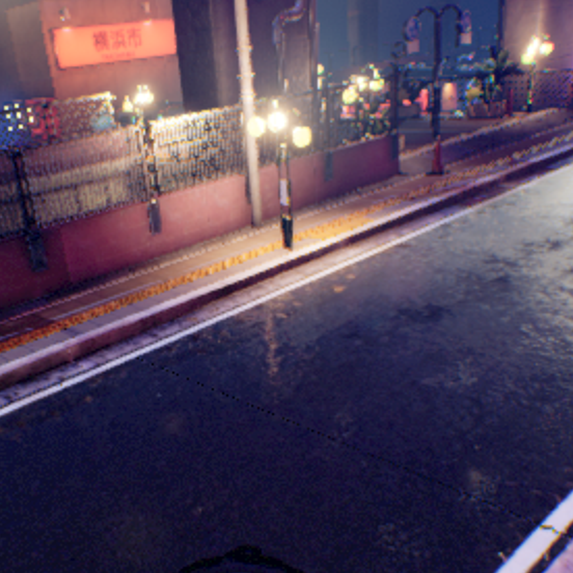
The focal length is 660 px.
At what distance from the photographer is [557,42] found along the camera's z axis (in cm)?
2470

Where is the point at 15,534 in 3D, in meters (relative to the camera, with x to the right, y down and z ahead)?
(-2.20, 2.02, 4.96)

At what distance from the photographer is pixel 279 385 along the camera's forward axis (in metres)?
7.24

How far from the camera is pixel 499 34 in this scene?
25403 mm

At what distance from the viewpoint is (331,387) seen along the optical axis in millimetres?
7128

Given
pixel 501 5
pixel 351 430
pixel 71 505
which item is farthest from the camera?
pixel 501 5

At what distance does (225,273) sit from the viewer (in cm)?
1055

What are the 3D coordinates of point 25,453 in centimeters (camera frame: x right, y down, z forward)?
(-257, 165, 612)

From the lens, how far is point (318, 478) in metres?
5.56

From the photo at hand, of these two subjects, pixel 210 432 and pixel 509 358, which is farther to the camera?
pixel 509 358

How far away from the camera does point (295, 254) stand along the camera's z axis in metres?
11.2

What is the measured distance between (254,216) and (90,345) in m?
5.33

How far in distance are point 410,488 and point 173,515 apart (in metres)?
1.92

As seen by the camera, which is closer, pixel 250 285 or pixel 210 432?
pixel 210 432

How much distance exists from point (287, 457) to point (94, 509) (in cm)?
176

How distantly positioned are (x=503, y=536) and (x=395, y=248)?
24.4ft

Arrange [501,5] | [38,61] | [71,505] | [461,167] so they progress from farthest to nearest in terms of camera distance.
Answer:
[38,61] → [501,5] → [461,167] → [71,505]

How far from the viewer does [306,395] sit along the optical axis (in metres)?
6.98

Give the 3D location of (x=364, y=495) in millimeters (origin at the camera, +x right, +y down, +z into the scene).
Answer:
(606, 1699, 5324)

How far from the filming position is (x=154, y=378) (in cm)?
756

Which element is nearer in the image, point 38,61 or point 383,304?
point 383,304

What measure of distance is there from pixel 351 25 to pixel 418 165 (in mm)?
53045

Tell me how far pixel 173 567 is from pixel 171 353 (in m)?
3.88
